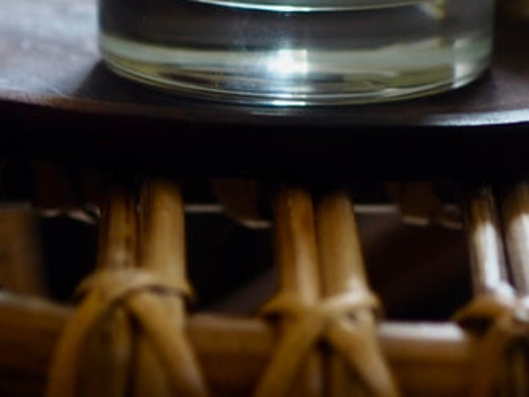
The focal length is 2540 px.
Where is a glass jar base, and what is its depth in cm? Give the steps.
Location: (296, 48)
Edges: (102, 42), (490, 51)
Span in pixels = √((490 − 102)² + (51 − 42)²) = 388 px
Real span ≈ 7.1 cm
Depth = focal length × real span ÷ span in pixels = 2540 × 7.1 ÷ 388 = 46.5 cm
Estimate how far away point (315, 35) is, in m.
0.46
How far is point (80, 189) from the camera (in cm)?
48.2
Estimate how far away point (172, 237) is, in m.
0.43
